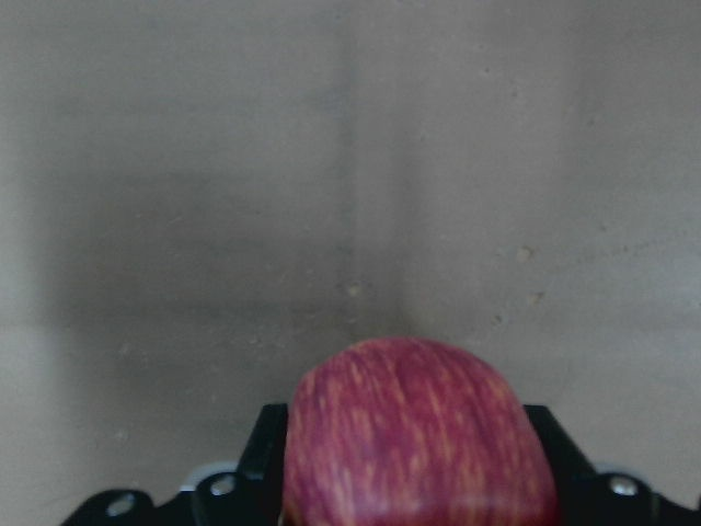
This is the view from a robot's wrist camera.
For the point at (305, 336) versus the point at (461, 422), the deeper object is the point at (305, 336).
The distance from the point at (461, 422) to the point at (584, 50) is 10.0 cm.
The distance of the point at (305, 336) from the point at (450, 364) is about 5.1 cm.
